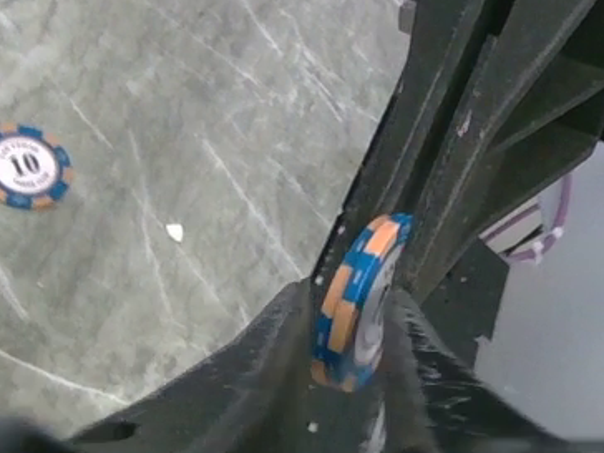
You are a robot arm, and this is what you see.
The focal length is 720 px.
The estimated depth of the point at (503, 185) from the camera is 0.177 meters.
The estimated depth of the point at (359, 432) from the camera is 0.361 meters.
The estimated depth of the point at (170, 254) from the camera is 0.347 meters.
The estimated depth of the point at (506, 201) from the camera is 0.175 meters.
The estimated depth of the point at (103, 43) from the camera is 0.377 meters.
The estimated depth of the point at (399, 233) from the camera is 0.147 meters.
